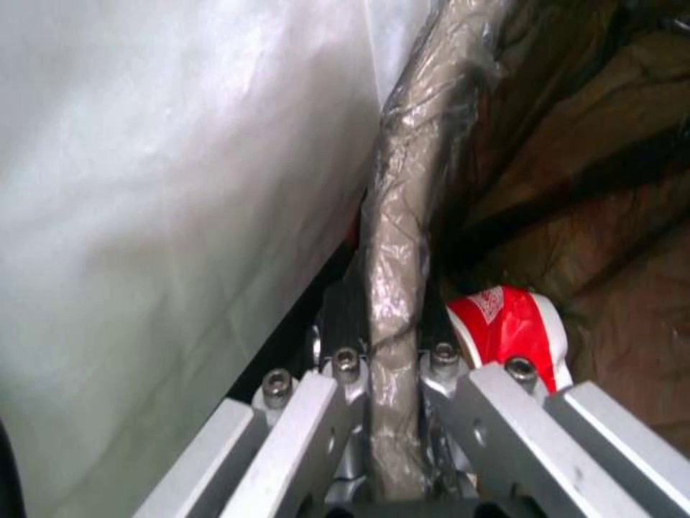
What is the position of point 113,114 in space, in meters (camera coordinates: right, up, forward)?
(-0.083, 0.039, 0.126)

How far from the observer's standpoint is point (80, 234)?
125 millimetres

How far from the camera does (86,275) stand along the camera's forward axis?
0.129 m

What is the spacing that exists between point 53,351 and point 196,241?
5.9 centimetres

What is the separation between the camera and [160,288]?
0.499ft

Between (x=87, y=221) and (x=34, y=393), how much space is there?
0.174 feet

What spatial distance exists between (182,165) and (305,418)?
10.0cm

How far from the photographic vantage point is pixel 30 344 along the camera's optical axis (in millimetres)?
124

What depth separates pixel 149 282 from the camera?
14.7 cm

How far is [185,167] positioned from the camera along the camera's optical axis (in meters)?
0.143

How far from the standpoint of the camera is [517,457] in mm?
73

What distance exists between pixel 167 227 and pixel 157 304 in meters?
0.027

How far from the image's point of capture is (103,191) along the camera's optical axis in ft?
0.412

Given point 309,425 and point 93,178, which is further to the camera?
point 93,178

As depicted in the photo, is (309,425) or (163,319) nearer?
(309,425)

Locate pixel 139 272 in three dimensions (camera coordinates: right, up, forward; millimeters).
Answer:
(-82, -4, 143)

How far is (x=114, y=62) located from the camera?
12.6 cm

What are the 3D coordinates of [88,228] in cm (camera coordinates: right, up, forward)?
(-9.1, 0.8, 12.5)

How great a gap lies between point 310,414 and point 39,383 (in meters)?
0.116
